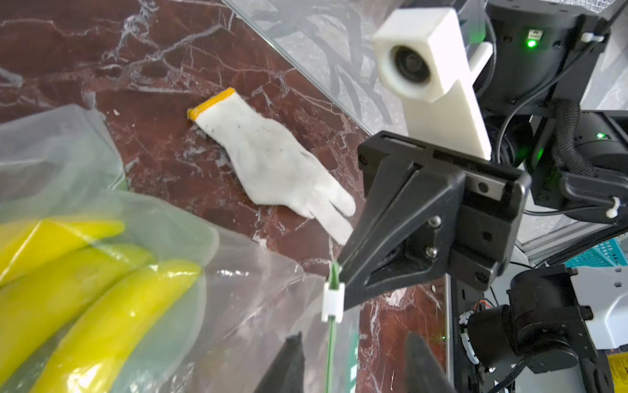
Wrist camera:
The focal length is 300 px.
Q: Which is further into the scene, the point at [379, 156] or the point at [205, 67]?
A: the point at [205, 67]
Q: Need the closer of the point at [618, 289] and the point at [595, 101] to the camera.
A: the point at [618, 289]
Q: How far does the camera sit from the point at [368, 237]?
A: 142mm
Q: Could you estimate how far the point at [282, 30] is from the camera?
A: 524mm
